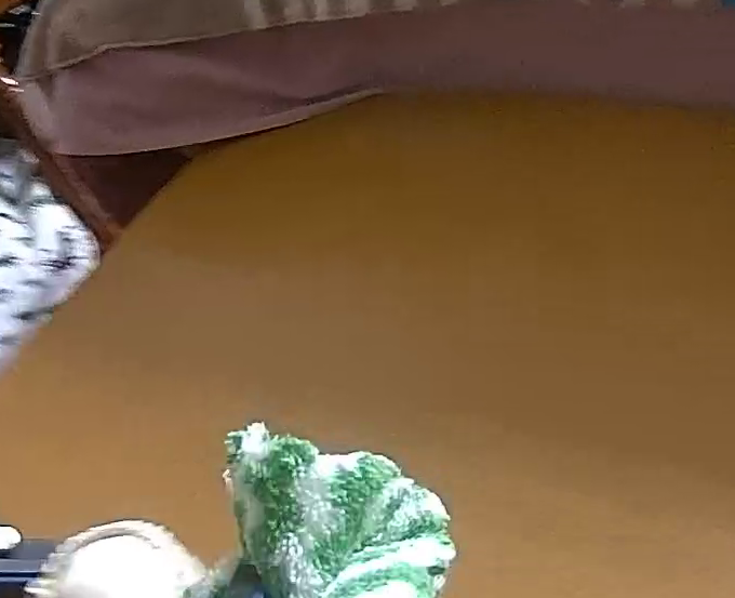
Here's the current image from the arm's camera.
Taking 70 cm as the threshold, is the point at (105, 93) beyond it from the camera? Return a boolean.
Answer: false
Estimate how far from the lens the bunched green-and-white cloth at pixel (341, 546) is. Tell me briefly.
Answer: Roughly 11.8 cm.
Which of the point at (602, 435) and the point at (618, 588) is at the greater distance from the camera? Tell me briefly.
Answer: The point at (602, 435) is deeper.
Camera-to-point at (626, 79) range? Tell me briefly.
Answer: It's 37.5 cm away.
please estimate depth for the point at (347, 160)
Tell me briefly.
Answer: It's about 42.5 cm away.
